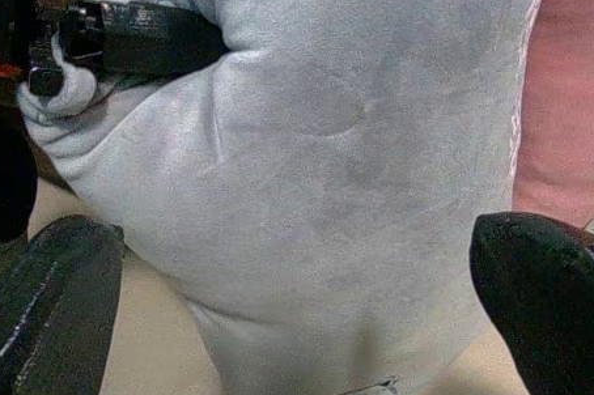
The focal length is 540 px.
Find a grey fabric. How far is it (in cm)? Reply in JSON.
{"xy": [305, 181], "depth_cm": 21.9}
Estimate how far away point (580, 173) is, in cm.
35.4
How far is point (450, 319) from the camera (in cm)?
33.2
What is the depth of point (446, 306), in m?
0.32
